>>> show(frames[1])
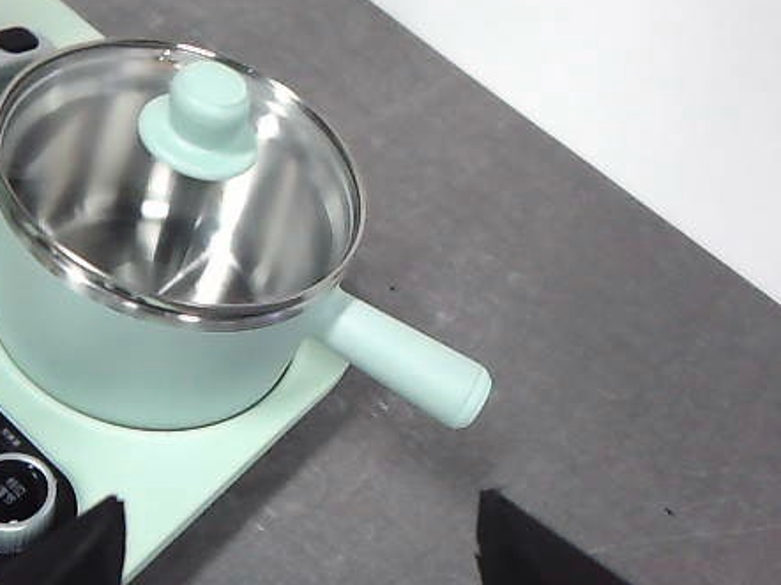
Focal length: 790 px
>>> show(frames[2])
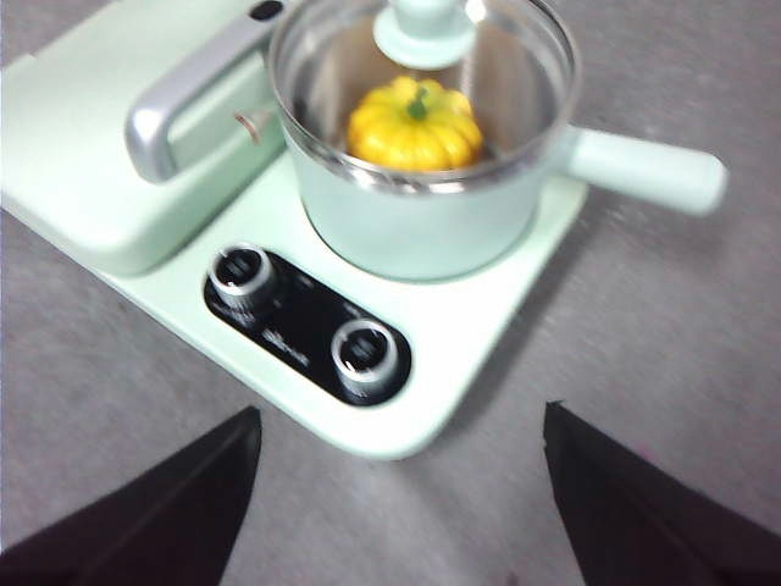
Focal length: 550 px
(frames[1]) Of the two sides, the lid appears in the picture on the left.
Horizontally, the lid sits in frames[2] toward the right.
